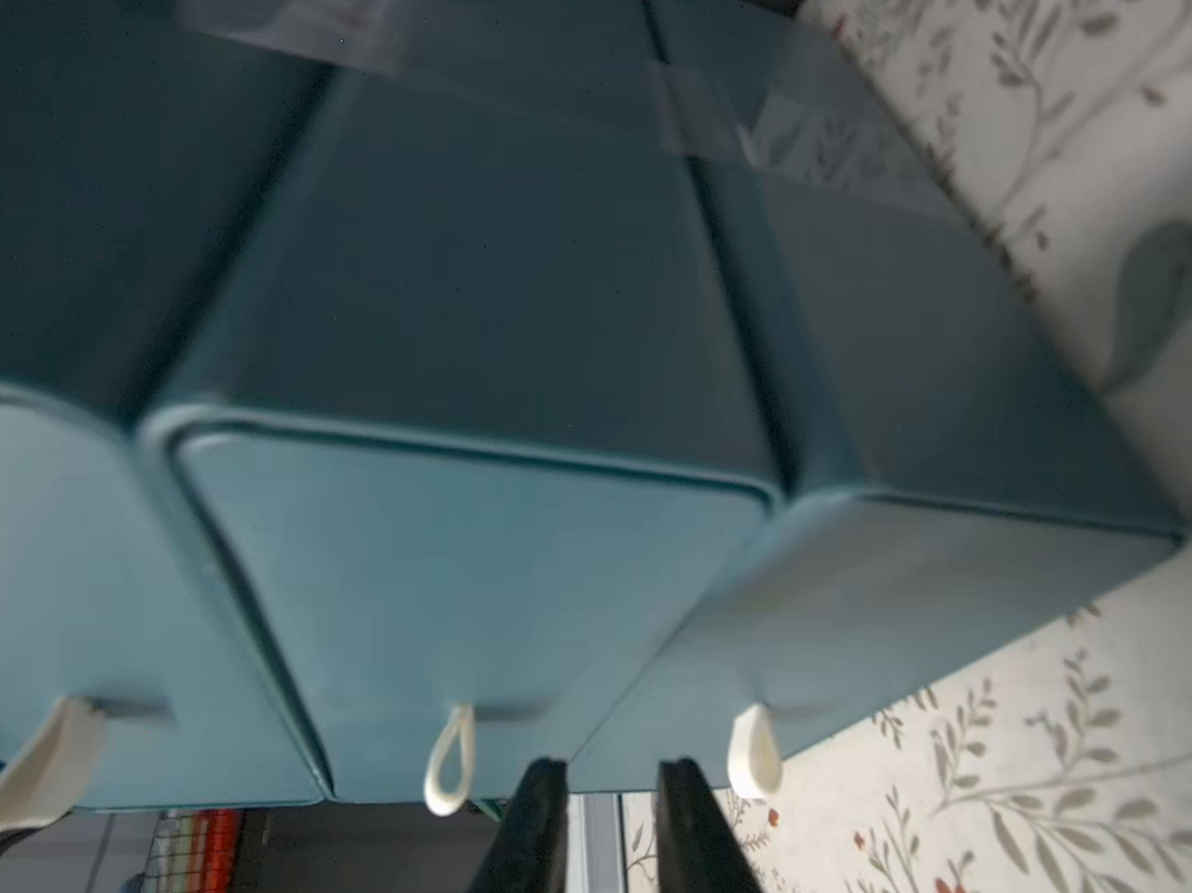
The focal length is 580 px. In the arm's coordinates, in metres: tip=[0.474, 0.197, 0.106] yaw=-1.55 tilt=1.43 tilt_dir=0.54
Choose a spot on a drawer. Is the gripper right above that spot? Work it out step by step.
Drawer: pixel (460, 578)
Where the gripper would land: (1054, 809)
Offset right in the image ~ 0.019 m (measured parallel to the ground, though from here the point appears left of the landing spot)
Offset up in the image ~ 0.024 m
Image right, in the arm's axes = (cos(yaw), sin(yaw)) = (cos(-1.55), sin(-1.55)) = (0.021, -1.000)
Image up, in the arm's axes = (-sin(yaw), cos(yaw)) = (1.000, 0.021)
Move = offset right * image right + offset up * image up = 0.019 * (0.021, -1.000) + 0.024 * (1.000, 0.021) = (0.024, -0.018) m
New position = tip + move = (0.474, 0.197) + (0.024, -0.018) = (0.498, 0.179) m
Distance to move = sqrt(0.024**2 + (-0.018)**2) = 0.030 m
Lined up (within 0.02 m)? 0.030 >= 0.02, so no
